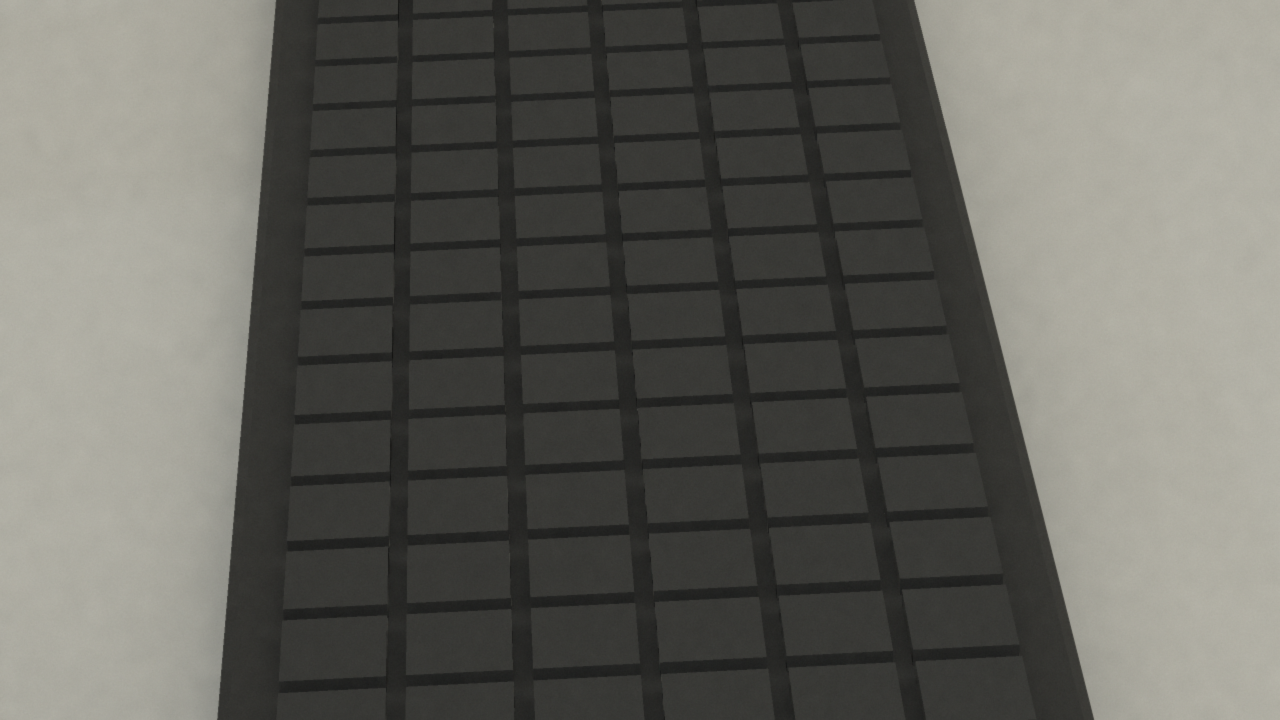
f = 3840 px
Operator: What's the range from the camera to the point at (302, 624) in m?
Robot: About 0.585 m
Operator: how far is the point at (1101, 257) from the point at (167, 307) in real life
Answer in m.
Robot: About 0.173 m
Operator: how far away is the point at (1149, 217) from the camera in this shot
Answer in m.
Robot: About 0.723 m
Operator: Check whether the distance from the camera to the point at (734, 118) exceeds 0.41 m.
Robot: Yes
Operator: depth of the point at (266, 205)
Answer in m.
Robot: About 0.708 m
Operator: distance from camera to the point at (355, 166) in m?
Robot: About 0.713 m
